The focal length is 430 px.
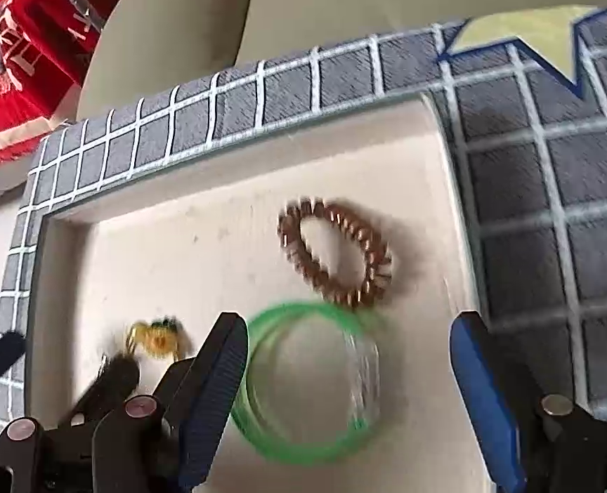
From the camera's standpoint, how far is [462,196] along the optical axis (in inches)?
7.39

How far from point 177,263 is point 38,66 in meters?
0.694

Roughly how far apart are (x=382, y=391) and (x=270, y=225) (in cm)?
10.3

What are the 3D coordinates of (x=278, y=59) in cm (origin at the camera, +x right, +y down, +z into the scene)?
(-1.8, -12.3, 26.8)

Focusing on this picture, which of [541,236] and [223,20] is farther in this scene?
[223,20]

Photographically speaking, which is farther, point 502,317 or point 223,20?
point 223,20

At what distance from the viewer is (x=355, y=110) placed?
189mm

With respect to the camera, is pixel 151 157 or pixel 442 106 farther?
pixel 151 157

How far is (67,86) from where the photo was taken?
72.3 cm

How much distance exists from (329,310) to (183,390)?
11.5cm

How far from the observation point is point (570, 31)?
18.1 centimetres

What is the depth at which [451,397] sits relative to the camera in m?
0.165

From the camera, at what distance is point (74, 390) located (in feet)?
0.881

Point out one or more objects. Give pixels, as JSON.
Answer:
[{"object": "green bangle", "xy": [313, 384]}, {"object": "brown bead bracelet", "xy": [338, 254]}]

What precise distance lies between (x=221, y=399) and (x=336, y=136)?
14.4 cm

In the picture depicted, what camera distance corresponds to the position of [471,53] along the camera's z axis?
0.676 ft

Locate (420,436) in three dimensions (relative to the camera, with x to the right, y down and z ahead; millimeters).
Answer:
(47, 81, 166)

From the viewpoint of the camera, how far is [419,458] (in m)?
0.163
